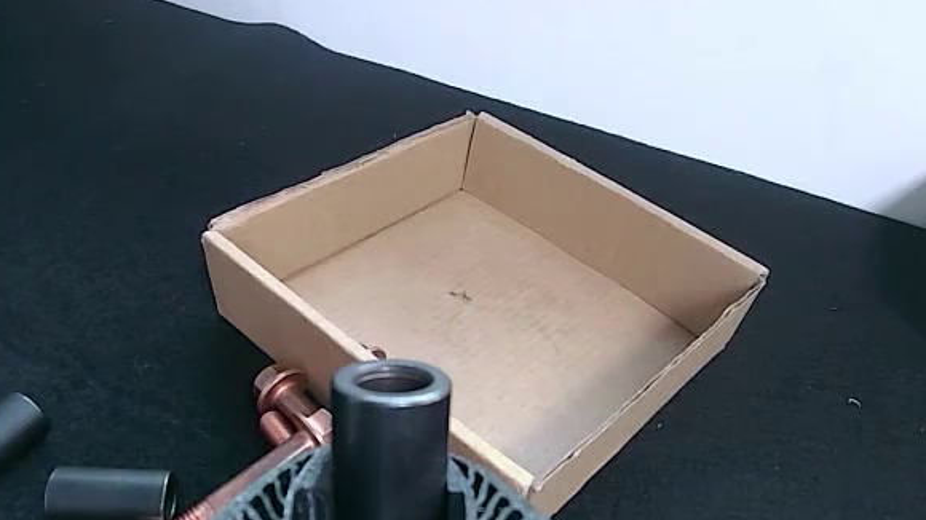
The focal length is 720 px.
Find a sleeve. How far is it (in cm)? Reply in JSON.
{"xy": [387, 407], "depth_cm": 11.1}
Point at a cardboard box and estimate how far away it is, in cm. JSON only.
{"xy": [352, 201], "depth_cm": 32.7}
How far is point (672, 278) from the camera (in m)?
0.317
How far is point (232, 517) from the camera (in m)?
0.111
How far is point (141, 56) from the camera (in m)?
0.515
